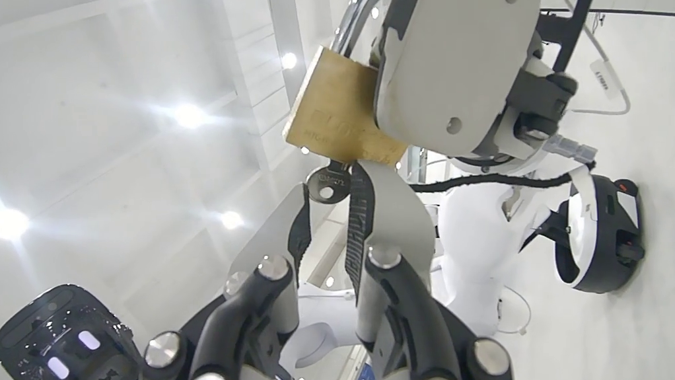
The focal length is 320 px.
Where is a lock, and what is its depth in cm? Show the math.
Position in the image: (331, 120)
Edge pixels: (336, 160), (373, 69)
Size in pixels = √((373 − 336)² + (160 − 69)²) = 98 px
Real size ≈ 3.8 cm
Distance from the camera = focal length × real size / size in pixels = 320 × 3.8 / 98 = 12.4 cm
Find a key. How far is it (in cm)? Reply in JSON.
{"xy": [327, 184], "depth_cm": 14.1}
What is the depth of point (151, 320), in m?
3.67
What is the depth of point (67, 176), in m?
2.62
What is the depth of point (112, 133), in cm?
287.7
